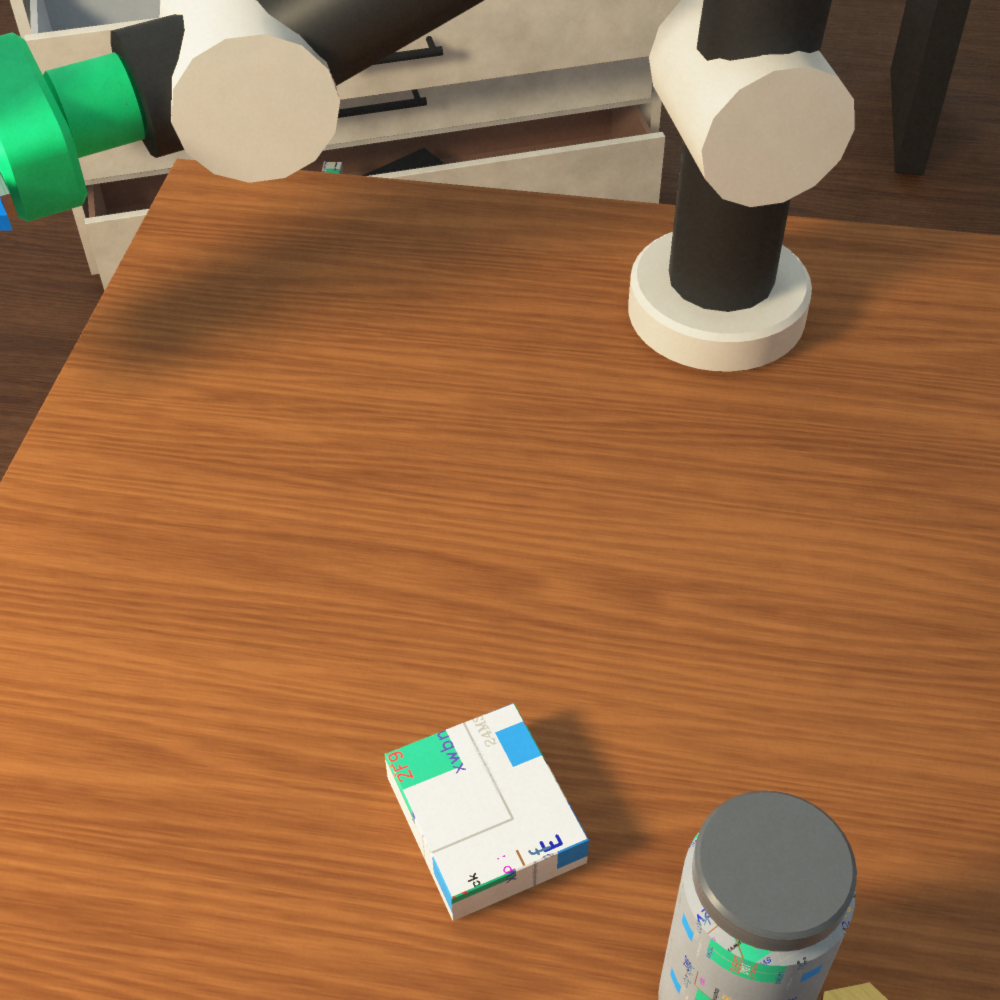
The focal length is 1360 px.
<question>Of the jar at x=760, y=902 and the box at x=486, y=810, which one is farther from the camera?</question>
<answer>The box</answer>
<question>Need to know the nearer one: the spot at pixel x=841, y=931 or the spot at pixel x=631, y=262.</question>
<answer>The spot at pixel x=841, y=931</answer>
<question>closest to cam between the spot at pixel x=556, y=107 and the spot at pixel x=816, y=147?</question>
<answer>The spot at pixel x=816, y=147</answer>
